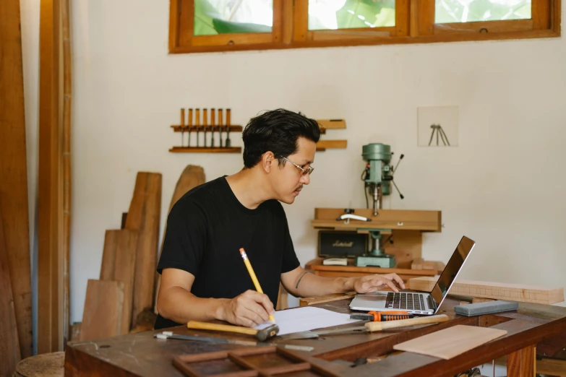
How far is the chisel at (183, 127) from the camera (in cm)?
429.3
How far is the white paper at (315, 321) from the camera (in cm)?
162.6
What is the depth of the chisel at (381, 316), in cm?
162.3
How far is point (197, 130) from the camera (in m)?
4.27
